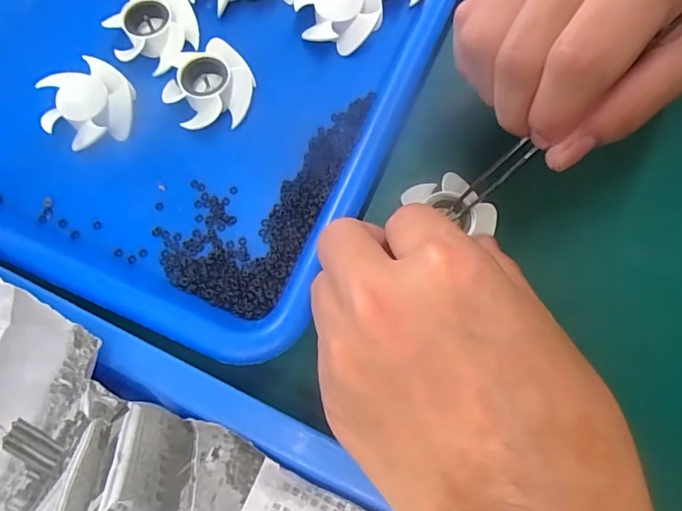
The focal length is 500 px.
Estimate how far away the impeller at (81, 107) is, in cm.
24.8
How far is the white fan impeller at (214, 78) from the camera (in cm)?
24.8
